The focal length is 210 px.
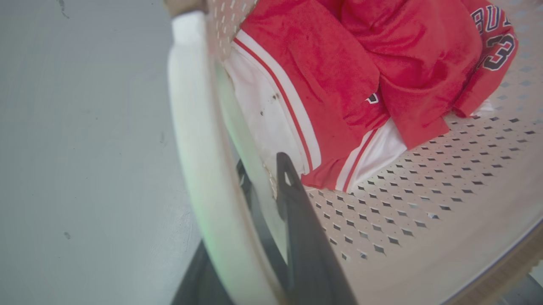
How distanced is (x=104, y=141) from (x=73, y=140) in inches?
2.31

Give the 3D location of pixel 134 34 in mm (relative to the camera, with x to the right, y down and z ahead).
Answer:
(-255, -210, 378)

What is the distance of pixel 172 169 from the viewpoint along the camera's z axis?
1.256ft

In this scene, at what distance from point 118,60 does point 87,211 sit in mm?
285

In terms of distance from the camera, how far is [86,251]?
14.53 inches

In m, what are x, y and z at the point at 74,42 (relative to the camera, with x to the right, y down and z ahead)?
(-0.363, -0.193, 0.362)

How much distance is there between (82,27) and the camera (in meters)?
0.363

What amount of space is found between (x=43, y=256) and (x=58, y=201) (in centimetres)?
11.3

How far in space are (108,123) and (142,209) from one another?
16.9 centimetres

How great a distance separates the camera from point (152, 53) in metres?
0.384

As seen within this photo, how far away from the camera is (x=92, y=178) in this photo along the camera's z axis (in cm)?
36.7

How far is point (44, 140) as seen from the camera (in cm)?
36.0

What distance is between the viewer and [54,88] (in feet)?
1.185

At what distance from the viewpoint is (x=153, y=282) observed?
1.280 feet
